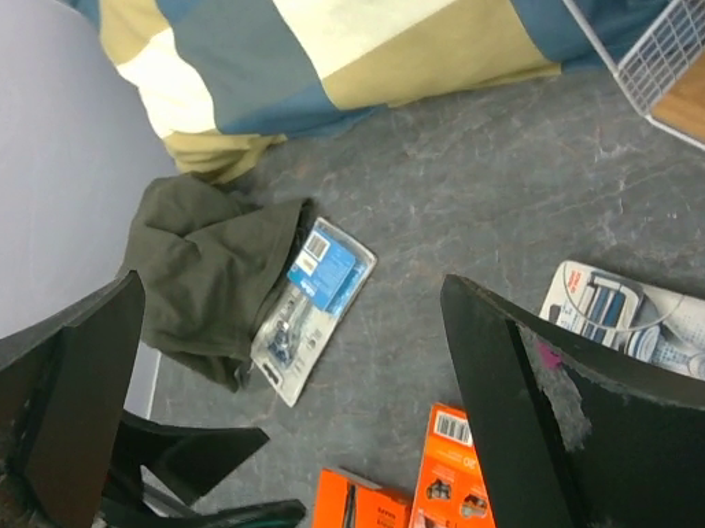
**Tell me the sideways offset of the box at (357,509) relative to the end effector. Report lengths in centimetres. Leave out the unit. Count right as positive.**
5.6

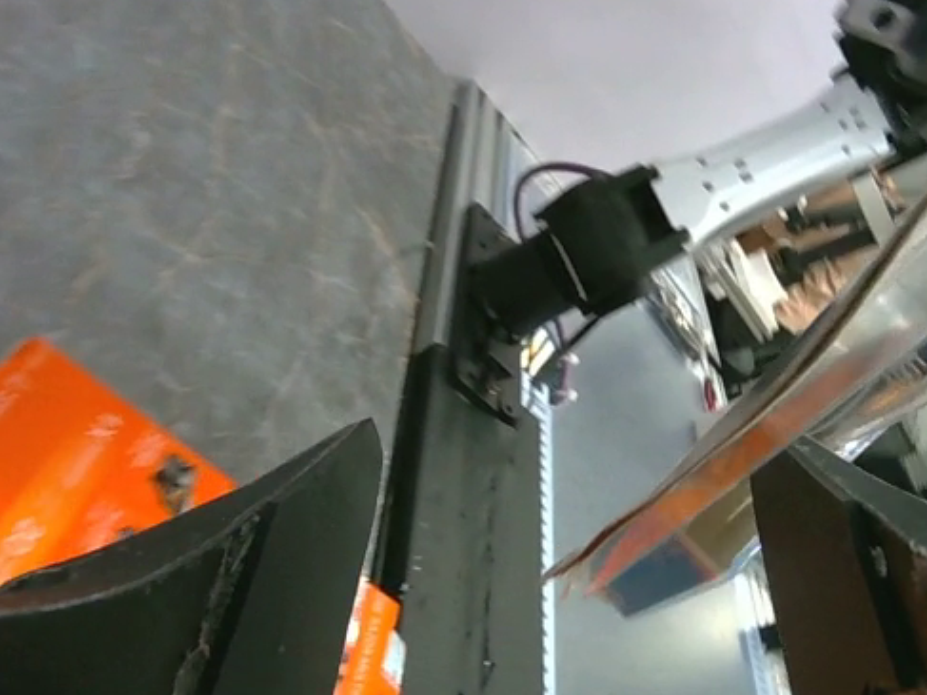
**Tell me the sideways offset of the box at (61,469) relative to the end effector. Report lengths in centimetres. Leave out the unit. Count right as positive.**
-15.2

